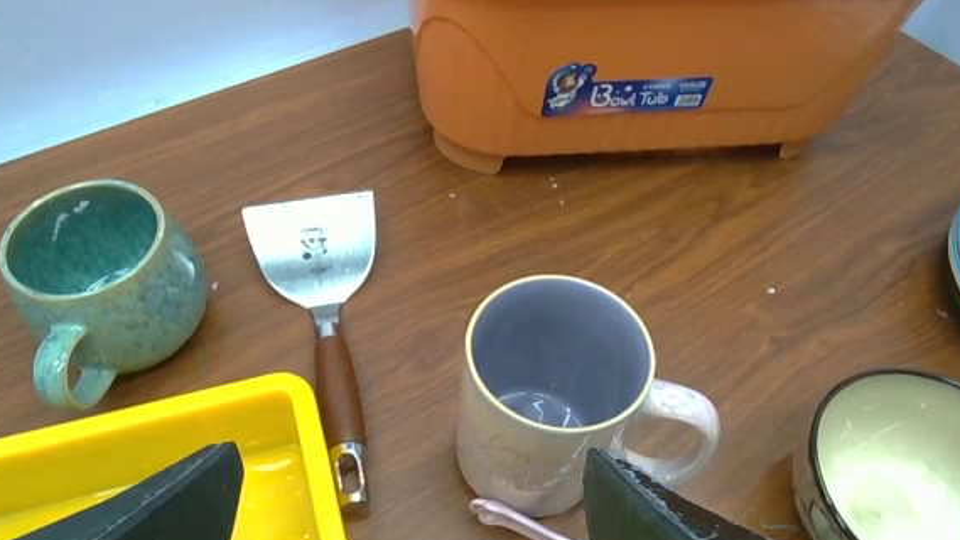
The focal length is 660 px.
- Which direction in the picture, left or right, would the teal mug travel if it were pushed directly away from the gripper?
= left
- Splitting the image down the middle, would the left piece hold more or less of the teal mug than the right piece?
= more
